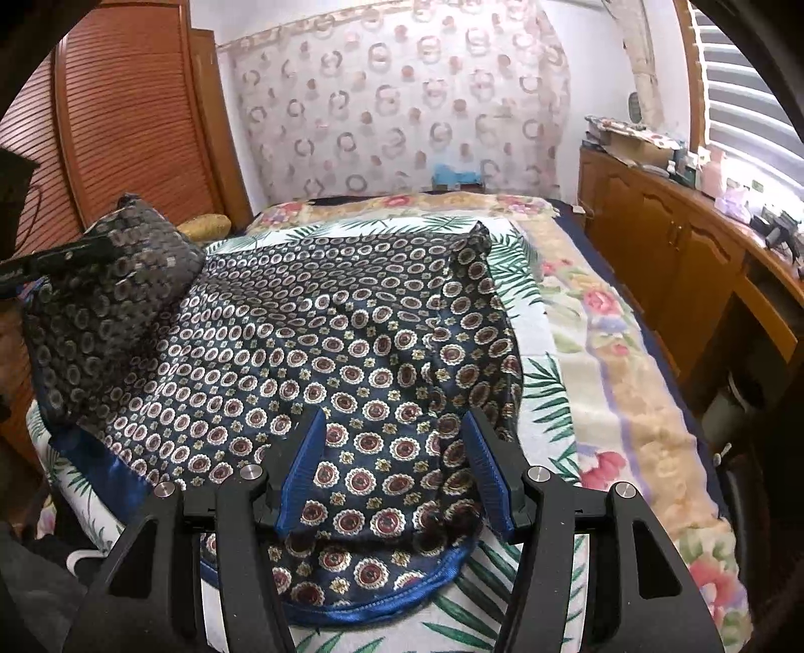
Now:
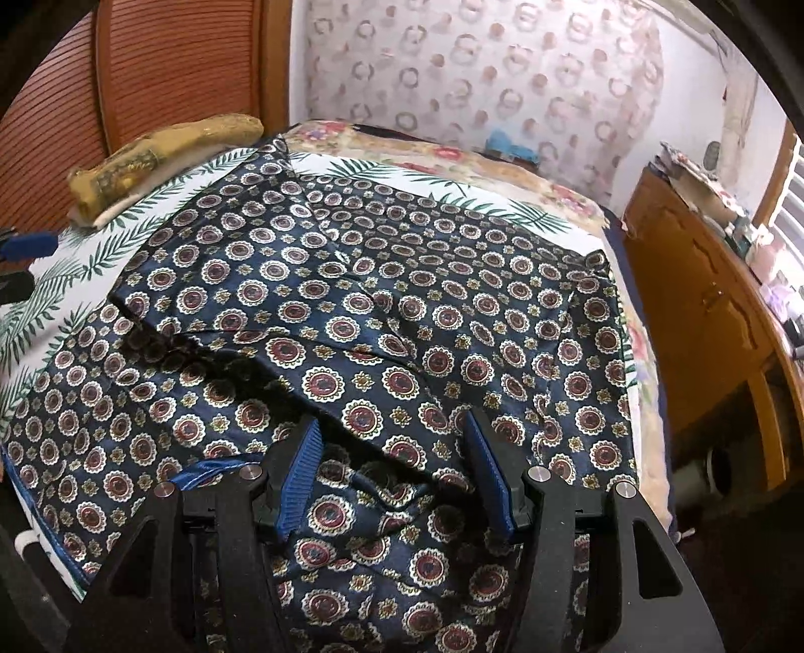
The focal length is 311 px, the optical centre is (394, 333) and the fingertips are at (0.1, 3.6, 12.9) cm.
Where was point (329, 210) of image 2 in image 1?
[288, 265]
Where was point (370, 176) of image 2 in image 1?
[315, 235]
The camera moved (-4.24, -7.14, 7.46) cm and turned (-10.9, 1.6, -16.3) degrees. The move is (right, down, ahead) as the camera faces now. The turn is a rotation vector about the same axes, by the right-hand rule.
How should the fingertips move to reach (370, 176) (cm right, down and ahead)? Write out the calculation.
Match in image 1: (315, 235)
Lens distortion: too large to triangulate
Depth by eye ≈ 30.0 cm
Right of the camera ≈ -2.5 cm
Down from the camera ≈ -16.8 cm
Offset = (right, down, depth) − fingertips = (-2.5, -16.8, 30.0) − (0.1, 3.6, 12.9) = (-2.6, -20.4, 17.1) cm
Between the fingers? no
